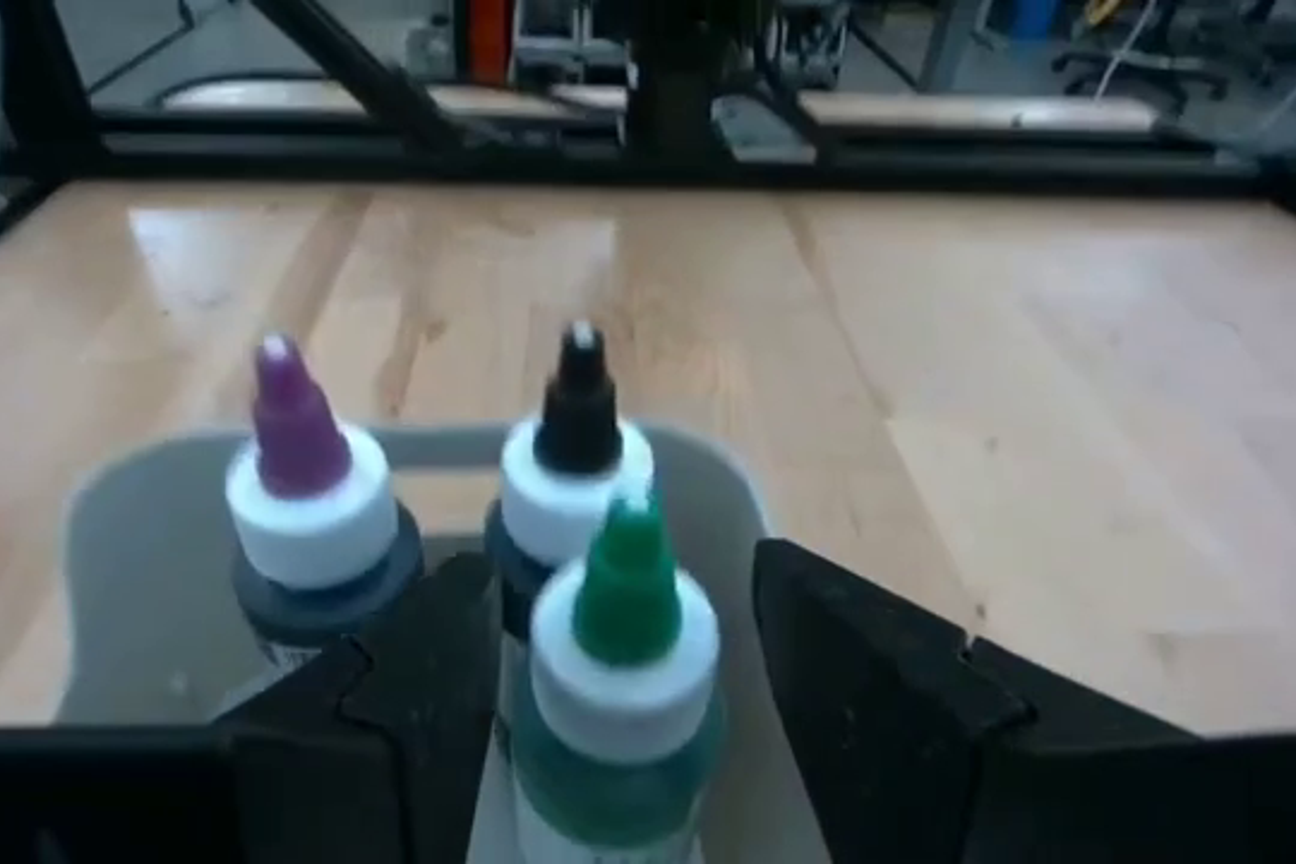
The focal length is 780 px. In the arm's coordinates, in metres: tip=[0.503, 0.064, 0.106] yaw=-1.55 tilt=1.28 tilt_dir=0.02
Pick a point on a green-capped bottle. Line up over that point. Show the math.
Green-capped bottle: pixel (618, 699)
Spot straight below the gripper: (631, 567)
Gap right in the image: about -0.001 m
Gap up in the image: about -0.014 m
Image right, in the arm's axes = (cos(yaw), sin(yaw)) = (cos(-1.55), sin(-1.55)) = (0.021, -1.000)
Image up, in the arm's axes = (-sin(yaw), cos(yaw)) = (1.000, 0.021)
Move = gap right * image right + gap up * image up = -0.001 * (0.021, -1.000) + (-0.014) * (1.000, 0.021) = (-0.014, 0.001) m
Goal = tip + move = (0.503, 0.064) + (-0.014, 0.001) = (0.489, 0.065) m
Length of the move = sqrt((-0.014)^2 + 0.001^2) = 0.014 m
Already lined up (within 0.02 m)? 0.014 < 0.02, so yes
